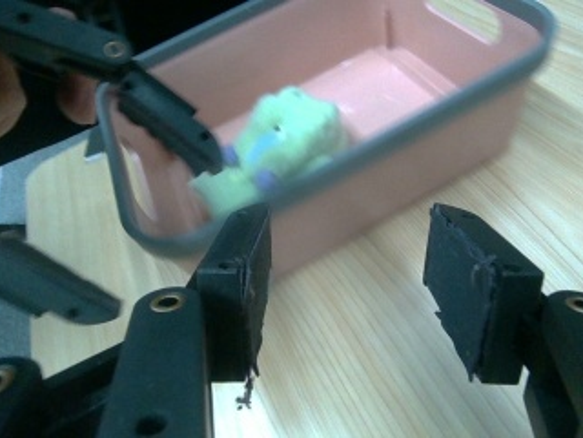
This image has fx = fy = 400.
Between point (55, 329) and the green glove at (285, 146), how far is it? Around 21.0 centimetres
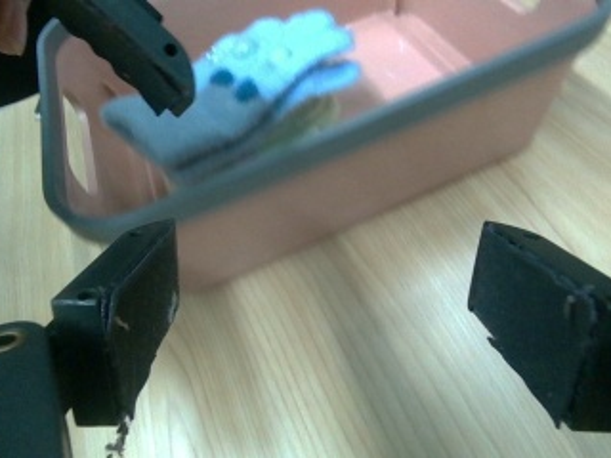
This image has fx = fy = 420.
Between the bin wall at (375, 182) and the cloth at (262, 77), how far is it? Around 8.1 centimetres
